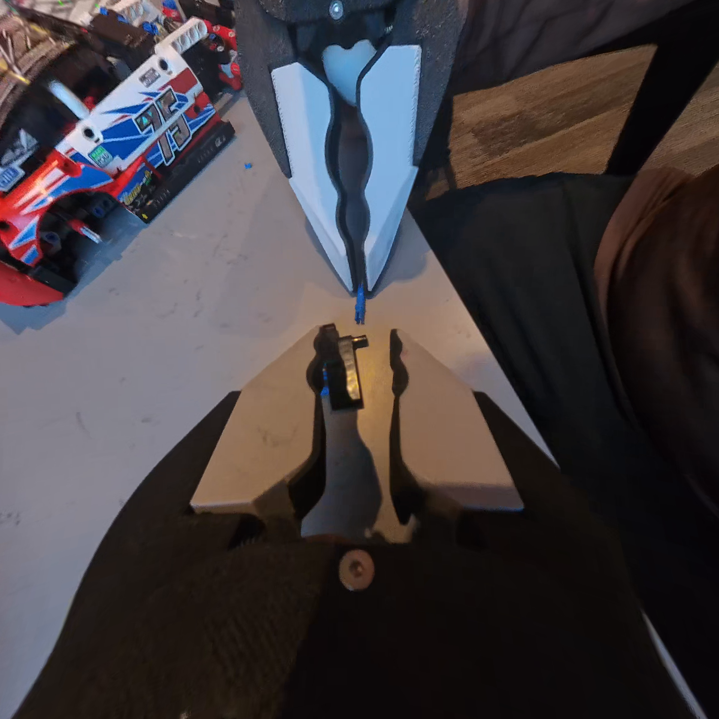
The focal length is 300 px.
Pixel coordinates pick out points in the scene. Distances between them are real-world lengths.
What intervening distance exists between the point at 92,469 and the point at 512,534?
0.210 metres

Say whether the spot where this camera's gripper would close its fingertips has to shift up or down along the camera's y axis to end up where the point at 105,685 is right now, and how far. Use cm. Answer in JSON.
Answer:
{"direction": "down", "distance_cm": 5.7}

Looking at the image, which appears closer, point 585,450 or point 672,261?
point 672,261

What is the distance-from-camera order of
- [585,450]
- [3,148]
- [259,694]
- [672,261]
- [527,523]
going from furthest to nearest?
[585,450], [672,261], [3,148], [527,523], [259,694]

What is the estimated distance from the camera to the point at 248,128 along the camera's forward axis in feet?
0.756

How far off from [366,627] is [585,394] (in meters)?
0.259

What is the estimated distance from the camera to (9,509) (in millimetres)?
166

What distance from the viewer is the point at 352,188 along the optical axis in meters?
0.202

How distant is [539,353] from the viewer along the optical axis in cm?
24.9

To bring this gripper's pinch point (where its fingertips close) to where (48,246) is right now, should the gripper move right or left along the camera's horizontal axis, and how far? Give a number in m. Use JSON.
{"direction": "left", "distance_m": 0.206}

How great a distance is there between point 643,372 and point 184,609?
0.275 metres

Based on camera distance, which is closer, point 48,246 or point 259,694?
point 259,694

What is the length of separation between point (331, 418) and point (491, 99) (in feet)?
4.768

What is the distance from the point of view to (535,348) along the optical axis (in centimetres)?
25.1

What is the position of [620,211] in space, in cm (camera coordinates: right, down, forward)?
(22.8, -13.0, 26.4)

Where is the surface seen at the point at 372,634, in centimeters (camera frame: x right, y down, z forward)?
(0.2, 3.9, 4.3)

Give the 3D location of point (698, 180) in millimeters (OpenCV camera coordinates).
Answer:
(242, -127, 215)

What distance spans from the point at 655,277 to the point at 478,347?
0.152 metres

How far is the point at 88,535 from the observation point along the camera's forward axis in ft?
0.515

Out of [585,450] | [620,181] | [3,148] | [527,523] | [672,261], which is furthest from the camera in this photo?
[620,181]

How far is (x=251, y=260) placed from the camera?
195 millimetres

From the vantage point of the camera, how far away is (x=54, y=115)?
0.578ft

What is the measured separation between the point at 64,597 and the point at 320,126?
25.8 cm

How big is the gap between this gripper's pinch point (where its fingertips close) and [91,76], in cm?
22.9

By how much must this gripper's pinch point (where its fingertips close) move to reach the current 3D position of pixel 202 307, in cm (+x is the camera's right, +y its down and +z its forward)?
(-9.8, -1.8, 3.7)

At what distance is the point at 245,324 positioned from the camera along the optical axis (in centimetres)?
18.2

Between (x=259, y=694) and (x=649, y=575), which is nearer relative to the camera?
(x=259, y=694)
